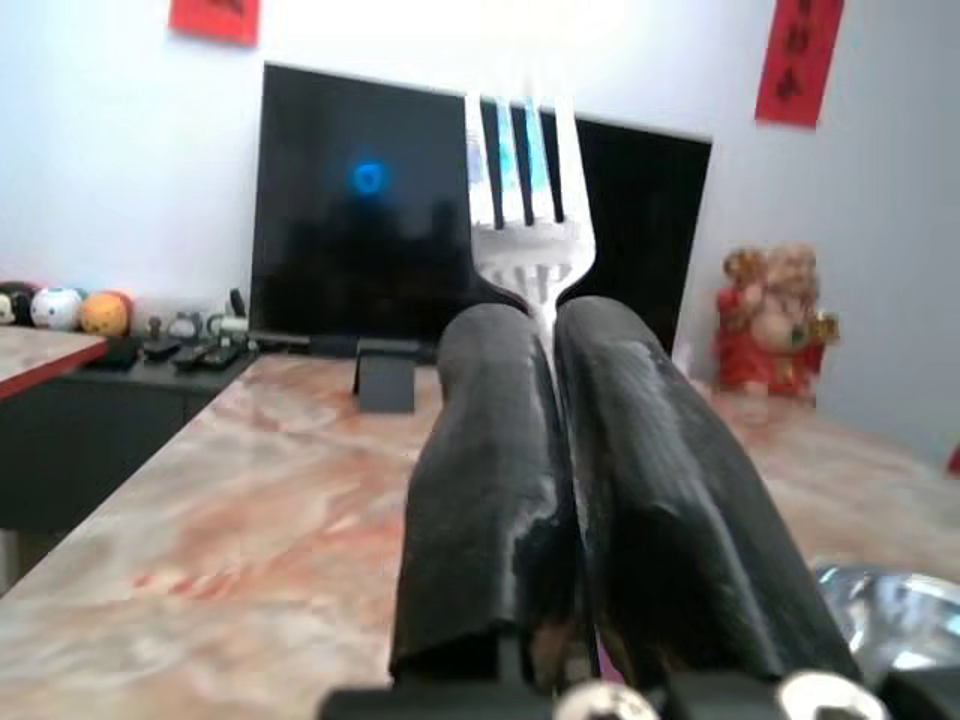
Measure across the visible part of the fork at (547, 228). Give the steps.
Physical size ≈ 2.4 cm
Opposite edges: (471, 233), (592, 226)
Apparent size = sqrt((592 - 471)^2 + (233 - 226)^2) = 121 px
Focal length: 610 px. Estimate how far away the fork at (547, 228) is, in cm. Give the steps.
Depth = focal length * physical size / apparent size = 610 * 2.4 / 121 = 12.1 cm
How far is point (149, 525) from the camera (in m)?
0.41
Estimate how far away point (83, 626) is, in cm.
30.9
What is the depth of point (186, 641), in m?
0.31
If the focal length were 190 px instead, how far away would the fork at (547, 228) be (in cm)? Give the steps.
Depth = focal length * physical size / apparent size = 190 * 2.4 / 121 = 3.8 cm
